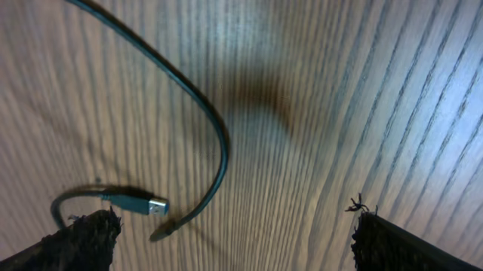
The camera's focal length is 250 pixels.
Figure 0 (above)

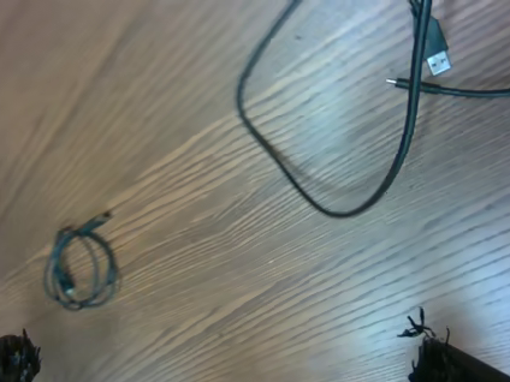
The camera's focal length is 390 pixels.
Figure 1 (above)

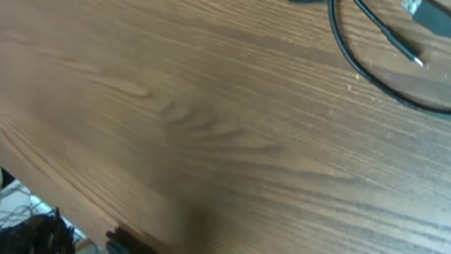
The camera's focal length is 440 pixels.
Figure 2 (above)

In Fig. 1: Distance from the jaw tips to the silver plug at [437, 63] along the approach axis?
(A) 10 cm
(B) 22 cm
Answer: (B)
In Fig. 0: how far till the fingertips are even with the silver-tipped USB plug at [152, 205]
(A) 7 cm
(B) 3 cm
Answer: (A)
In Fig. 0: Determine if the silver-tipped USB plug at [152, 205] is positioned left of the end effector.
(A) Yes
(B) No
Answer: (A)
